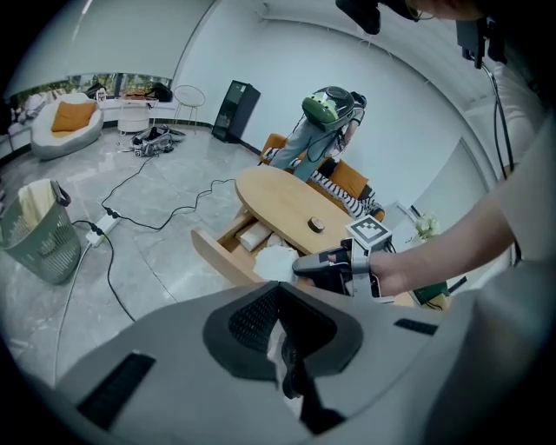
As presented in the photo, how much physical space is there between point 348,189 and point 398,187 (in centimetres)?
85.8

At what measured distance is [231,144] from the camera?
206.5 cm

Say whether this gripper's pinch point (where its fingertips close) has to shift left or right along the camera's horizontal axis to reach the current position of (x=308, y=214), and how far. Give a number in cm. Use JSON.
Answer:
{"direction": "right", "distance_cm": 10.5}

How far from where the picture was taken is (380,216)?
1273 mm

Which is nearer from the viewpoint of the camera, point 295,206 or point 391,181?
point 295,206

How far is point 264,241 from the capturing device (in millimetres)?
396

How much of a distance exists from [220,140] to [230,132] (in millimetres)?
225

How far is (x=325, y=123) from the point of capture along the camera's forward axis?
82.9cm

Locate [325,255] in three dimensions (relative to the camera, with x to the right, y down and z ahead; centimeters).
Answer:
(8.4, 6.3, 21.6)

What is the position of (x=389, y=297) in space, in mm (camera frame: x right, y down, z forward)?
(160, 111, 136)

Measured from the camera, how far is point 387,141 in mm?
1381

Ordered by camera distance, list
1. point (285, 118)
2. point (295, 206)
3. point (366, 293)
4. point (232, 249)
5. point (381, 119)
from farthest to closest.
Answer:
point (285, 118) > point (381, 119) > point (295, 206) > point (232, 249) > point (366, 293)

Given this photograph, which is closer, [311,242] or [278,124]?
[311,242]

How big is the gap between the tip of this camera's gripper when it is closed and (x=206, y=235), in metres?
0.207

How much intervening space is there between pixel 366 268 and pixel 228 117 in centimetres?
257.4

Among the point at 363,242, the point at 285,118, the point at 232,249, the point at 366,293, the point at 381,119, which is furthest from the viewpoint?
the point at 285,118

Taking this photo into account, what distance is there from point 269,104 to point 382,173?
2130 mm

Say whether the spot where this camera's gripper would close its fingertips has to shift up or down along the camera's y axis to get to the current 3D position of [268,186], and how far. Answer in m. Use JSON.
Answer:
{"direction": "up", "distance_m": 0.174}

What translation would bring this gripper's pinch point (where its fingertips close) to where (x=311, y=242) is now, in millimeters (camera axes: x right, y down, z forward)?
(84, 8, 232)

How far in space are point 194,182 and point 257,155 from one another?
162.8 centimetres

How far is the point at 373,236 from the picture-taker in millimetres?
187

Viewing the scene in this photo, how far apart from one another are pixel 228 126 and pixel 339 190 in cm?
199.0

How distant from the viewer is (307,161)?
3.738 ft

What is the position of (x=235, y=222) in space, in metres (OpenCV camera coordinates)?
(-0.103, 0.008, 0.322)

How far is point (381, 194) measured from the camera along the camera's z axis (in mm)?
1696

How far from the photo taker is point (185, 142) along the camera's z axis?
1.355m

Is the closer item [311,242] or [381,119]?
[311,242]
